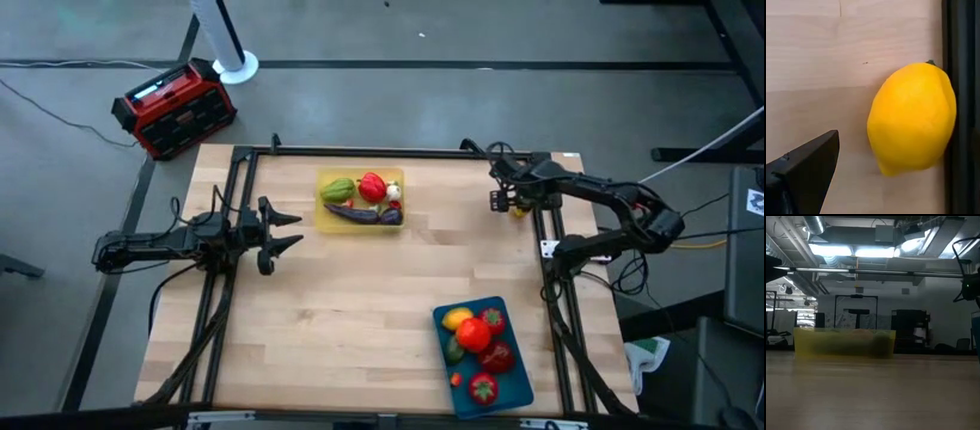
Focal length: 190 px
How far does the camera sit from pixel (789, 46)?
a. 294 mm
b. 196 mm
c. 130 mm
c
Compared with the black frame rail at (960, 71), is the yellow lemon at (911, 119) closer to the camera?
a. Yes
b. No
a
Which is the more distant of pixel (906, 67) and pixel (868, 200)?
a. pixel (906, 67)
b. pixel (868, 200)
b
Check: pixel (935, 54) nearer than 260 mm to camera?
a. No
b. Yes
b
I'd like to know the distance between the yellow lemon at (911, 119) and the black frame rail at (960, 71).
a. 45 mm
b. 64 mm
b
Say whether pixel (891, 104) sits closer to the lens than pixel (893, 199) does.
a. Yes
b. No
a
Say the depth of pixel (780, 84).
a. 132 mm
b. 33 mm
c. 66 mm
a
